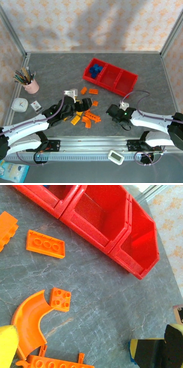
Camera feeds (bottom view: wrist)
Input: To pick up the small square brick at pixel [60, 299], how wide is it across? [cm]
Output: Best guess: 3.3 cm.
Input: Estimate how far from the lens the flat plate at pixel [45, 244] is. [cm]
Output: I'd estimate 25.0 cm.
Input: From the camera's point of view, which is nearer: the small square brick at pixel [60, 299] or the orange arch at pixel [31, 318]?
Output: The orange arch, I think.
